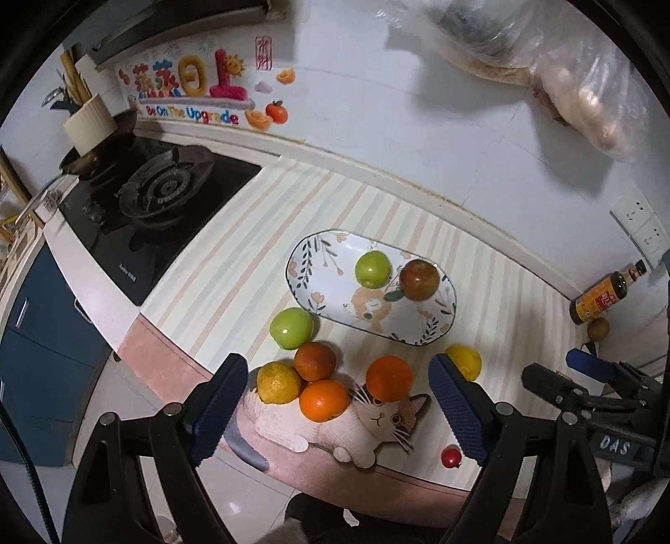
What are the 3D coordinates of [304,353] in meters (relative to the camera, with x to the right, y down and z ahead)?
(-0.041, 0.087, 0.314)

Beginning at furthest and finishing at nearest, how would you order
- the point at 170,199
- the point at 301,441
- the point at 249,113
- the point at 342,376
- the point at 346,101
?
the point at 249,113, the point at 170,199, the point at 346,101, the point at 342,376, the point at 301,441

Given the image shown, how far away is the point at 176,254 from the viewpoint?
1.339ft

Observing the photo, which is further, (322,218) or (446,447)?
(322,218)

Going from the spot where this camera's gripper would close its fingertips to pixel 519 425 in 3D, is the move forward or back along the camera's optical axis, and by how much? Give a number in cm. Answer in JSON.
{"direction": "back", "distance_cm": 7.4}

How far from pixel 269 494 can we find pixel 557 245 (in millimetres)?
1307

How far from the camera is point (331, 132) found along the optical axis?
464mm

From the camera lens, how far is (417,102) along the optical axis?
33.4 centimetres

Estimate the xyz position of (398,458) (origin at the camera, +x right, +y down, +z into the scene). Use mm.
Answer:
(87, 247, 297)

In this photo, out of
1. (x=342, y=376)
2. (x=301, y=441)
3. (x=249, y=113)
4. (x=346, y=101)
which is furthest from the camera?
(x=249, y=113)

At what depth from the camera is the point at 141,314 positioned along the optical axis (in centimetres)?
35.2

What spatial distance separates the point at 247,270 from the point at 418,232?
1.073 feet

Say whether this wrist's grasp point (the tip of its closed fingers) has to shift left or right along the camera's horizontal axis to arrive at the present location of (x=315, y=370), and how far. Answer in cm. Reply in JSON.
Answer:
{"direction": "left", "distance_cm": 2.6}

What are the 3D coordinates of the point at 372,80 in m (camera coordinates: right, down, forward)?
(0.060, -0.345, 0.330)

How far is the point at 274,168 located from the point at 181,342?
1.358 ft

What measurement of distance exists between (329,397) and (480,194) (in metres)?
0.442

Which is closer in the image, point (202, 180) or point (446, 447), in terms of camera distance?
point (446, 447)

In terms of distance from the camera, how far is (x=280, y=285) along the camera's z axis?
40.5 centimetres

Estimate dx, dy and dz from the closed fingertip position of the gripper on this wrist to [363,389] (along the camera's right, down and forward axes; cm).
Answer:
(3.7, 11.4, 21.2)

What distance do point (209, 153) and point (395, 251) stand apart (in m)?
0.455

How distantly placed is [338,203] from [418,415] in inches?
16.06

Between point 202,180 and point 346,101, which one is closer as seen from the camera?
point 346,101

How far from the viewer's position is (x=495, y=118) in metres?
0.286

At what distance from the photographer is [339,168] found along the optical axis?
1.712 feet

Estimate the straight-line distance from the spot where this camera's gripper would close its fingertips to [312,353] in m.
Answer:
0.191

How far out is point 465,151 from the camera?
0.366 m

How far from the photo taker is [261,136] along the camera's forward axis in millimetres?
532
